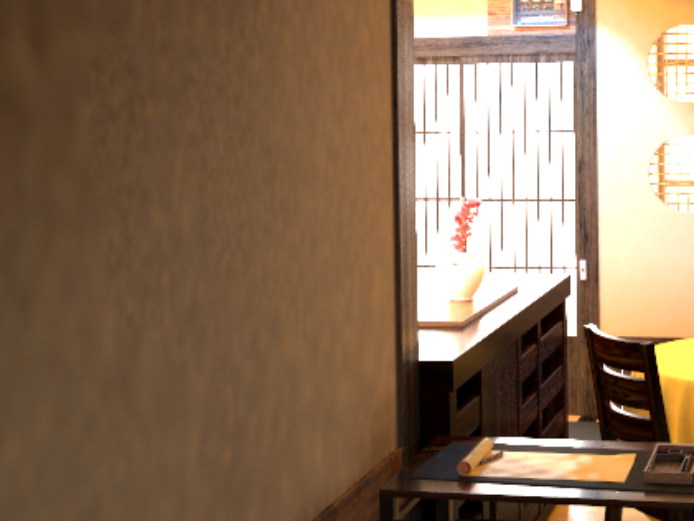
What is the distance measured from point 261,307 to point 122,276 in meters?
0.66

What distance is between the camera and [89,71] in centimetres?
244

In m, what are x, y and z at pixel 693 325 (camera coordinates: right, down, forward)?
(1.88, 0.36, 7.86)

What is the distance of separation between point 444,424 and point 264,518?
1.25 metres

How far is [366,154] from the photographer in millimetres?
3903

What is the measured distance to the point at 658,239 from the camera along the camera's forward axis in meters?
7.87

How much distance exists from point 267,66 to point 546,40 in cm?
496

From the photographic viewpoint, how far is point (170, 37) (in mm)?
2727

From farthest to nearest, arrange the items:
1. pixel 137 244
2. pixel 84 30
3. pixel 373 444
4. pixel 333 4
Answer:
pixel 373 444 > pixel 333 4 > pixel 137 244 > pixel 84 30

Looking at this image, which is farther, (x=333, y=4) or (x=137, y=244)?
(x=333, y=4)

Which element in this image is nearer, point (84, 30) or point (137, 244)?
point (84, 30)

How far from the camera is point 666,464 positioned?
3.79 m

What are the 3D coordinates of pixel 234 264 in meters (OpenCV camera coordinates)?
(-0.23, 0.01, 3.05)

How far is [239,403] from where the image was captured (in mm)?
3092

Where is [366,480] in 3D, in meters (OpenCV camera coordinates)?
(0.06, 0.57, 3.91)

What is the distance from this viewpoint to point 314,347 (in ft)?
11.6

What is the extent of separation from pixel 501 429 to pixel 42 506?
298 centimetres

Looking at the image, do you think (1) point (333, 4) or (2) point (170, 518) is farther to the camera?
(1) point (333, 4)

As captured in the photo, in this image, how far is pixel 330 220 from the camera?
143 inches

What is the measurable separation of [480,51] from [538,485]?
15.4ft

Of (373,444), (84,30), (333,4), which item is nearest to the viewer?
(84,30)

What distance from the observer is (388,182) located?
4.10 meters

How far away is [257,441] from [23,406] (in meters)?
0.98
